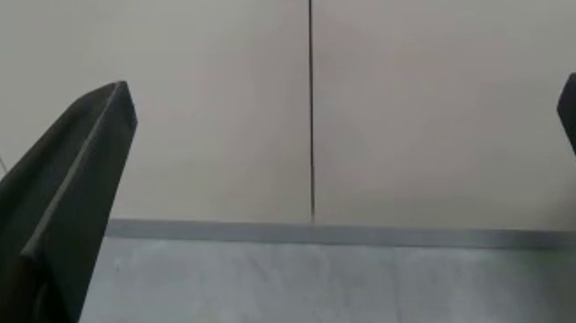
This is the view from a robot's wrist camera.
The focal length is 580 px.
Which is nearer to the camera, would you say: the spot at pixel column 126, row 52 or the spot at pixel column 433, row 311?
the spot at pixel column 126, row 52
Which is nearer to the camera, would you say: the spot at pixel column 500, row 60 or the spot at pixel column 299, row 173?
the spot at pixel column 500, row 60
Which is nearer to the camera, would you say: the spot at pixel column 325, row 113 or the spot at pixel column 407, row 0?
the spot at pixel column 407, row 0
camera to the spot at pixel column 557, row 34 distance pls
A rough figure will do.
22 in
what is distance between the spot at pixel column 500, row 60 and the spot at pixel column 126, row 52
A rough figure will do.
15 in
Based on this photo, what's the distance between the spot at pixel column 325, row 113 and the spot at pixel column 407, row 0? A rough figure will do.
6 in
